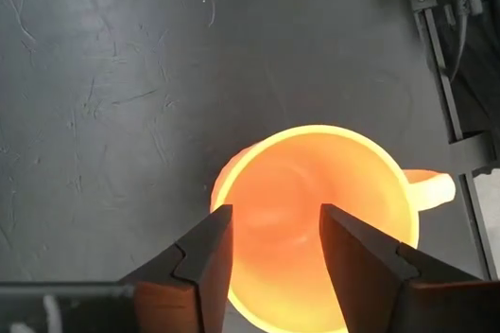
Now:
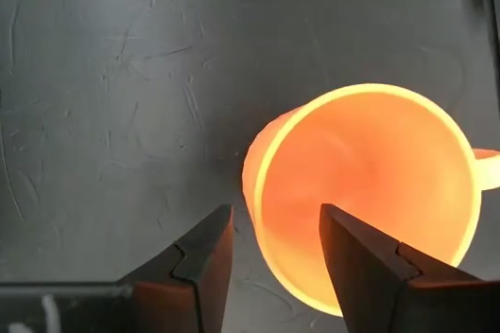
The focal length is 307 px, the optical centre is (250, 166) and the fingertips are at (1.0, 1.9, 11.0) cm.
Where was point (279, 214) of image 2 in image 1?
[246, 240]
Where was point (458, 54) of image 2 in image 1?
[404, 81]
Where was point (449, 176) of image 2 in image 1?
[392, 199]
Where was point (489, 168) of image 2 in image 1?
[423, 191]
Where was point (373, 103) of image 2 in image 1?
[320, 140]
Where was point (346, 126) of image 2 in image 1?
[302, 158]
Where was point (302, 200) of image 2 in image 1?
[270, 225]
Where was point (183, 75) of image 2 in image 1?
[149, 116]
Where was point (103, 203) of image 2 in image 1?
[76, 246]
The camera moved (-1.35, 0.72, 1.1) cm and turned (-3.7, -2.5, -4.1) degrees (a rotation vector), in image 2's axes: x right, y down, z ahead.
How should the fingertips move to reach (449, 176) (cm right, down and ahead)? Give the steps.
Same point in image 1: (392, 199)
Lens distortion: small
Corrected for the turn = (392, 199) rotated by (3.7, 2.5, 4.1) degrees = (406, 190)
Disparity in x = 406 - 449 = -43 px
Pixels from centre = 406 - 250 = 156 px
Depth = (focal length · move right - pixels from centre · move ahead) / disparity = (307 · (-1.35) - 156 · 1.1) / (-43) = (-414.45 - 171.6) / (-43) = -586.05 / (-43) = 13.6 cm
Right of the camera = (x - centre x) · depth / focal length = (449 - 250) · 13.6 / 307 = 8.8 cm
Down from the camera = (y - centre y) · depth / focal length = (176 - 166) · 13.6 / 307 = 0.4 cm
From the fingertips = (right, down, depth) - fingertips = (8.8, 0.4, 13.6) - (1.0, 1.9, 11.0) = (7.8, -1.5, 2.6) cm
Between the fingers? no
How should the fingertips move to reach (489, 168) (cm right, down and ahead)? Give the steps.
Same point in image 1: (423, 191)
Lens distortion: small
Corrected for the turn = (423, 191) rotated by (3.7, 2.5, 4.1) degrees = (439, 185)
Disparity in x = 439 - 489 = -50 px
Pixels from centre = 439 - 250 = 189 px
Depth = (focal length · move right - pixels from centre · move ahead) / disparity = (307 · (-1.35) - 189 · 1.1) / (-50) = (-414.45 - 207.9) / (-50) = -622.35 / (-50) = 12.4 cm
Right of the camera = (x - centre x) · depth / focal length = (489 - 250) · 12.4 / 307 = 9.7 cm
Down from the camera = (y - centre y) · depth / focal length = (168 - 166) · 12.4 / 307 = 0.1 cm
From the fingertips = (right, down, depth) - fingertips = (9.7, 0.1, 12.4) - (1.0, 1.9, 11.0) = (8.7, -1.8, 1.4) cm
Between the fingers? no
